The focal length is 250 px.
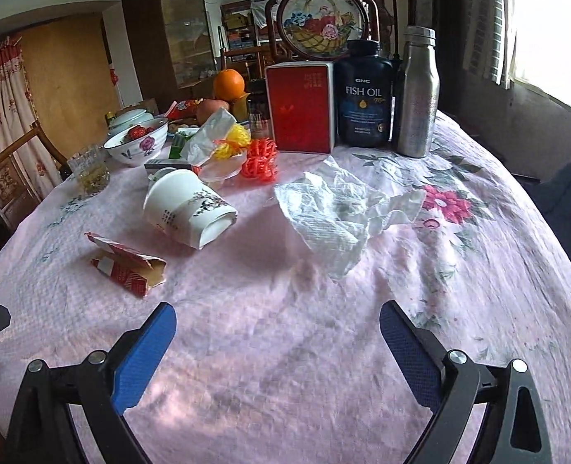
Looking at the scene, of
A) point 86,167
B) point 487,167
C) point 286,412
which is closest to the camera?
point 286,412

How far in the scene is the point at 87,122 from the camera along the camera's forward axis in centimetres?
158.9

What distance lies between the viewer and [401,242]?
227 mm

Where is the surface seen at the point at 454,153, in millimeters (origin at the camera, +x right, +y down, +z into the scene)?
(292, -135, 353)

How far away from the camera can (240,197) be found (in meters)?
0.31

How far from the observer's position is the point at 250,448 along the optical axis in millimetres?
112

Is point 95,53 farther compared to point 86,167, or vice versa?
point 95,53

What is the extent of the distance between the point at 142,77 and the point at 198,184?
251.7 cm

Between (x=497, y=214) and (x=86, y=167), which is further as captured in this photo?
(x=86, y=167)

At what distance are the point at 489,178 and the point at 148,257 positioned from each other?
17.43 inches

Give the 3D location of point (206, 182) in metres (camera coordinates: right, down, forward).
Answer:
(-0.104, -0.065, 0.323)

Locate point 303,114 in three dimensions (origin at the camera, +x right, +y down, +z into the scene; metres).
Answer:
(0.027, -0.175, 0.352)

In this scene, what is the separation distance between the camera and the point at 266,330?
177mm

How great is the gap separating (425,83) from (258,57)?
3.591 feet

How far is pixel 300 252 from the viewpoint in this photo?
231mm

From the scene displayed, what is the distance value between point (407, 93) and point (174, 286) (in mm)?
402

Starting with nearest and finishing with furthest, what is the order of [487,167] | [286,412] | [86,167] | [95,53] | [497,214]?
[286,412], [497,214], [487,167], [86,167], [95,53]

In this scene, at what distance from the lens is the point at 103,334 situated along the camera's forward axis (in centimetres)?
17.0

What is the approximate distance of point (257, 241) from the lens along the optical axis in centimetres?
24.9

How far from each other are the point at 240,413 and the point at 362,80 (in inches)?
16.19

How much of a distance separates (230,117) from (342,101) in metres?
0.18

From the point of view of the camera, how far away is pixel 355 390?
5.28 inches

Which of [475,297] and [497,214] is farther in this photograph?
[497,214]
